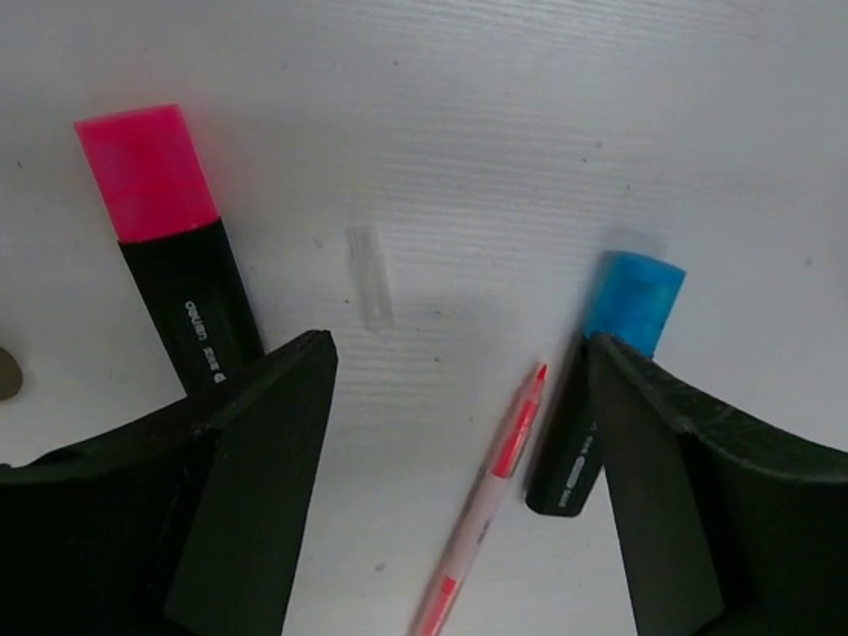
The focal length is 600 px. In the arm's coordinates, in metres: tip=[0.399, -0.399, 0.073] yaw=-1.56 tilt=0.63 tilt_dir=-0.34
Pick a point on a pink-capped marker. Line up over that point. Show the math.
Pink-capped marker: at (165, 246)
Where the gripper would land: (426, 281)
Error right in the picture ≈ -0.073 m
Error up in the picture ≈ 0.021 m
Picture right, in the arm's axes = (cos(yaw), sin(yaw)) = (cos(-1.56), sin(-1.56)) = (0.011, -1.000)
Picture up, in the arm's axes = (-sin(yaw), cos(yaw)) = (1.000, 0.011)
Move = error right × picture right + error up × picture up = -0.073 × (0.011, -1.000) + 0.021 × (1.000, 0.011) = (0.020, 0.073) m
Goal = tip + move = (0.399, -0.399) + (0.020, 0.073) = (0.419, -0.326) m
Length of the move = √(0.020² + 0.073²) = 0.076 m
Lined up to begin with (within 0.02 m)? 0.076 ≥ 0.02, so no
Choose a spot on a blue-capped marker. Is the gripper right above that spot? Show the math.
Blue-capped marker: at (635, 301)
Where the gripper would land: (426, 281)
Error right in the picture ≈ 0.068 m
Error up in the picture ≈ -0.008 m
Picture right, in the arm's axes = (cos(yaw), sin(yaw)) = (cos(-1.56), sin(-1.56)) = (0.011, -1.000)
Picture up, in the arm's axes = (-sin(yaw), cos(yaw)) = (1.000, 0.011)
Move = error right × picture right + error up × picture up = 0.068 × (0.011, -1.000) + (-0.008) × (1.000, 0.011) = (-0.007, -0.068) m
Goal = tip + move = (0.399, -0.399) + (-0.007, -0.068) = (0.392, -0.467) m
Length of the move = √((-0.007)² + (-0.068)²) = 0.068 m
Lined up (within 0.02 m)? 0.068 ≥ 0.02, so no
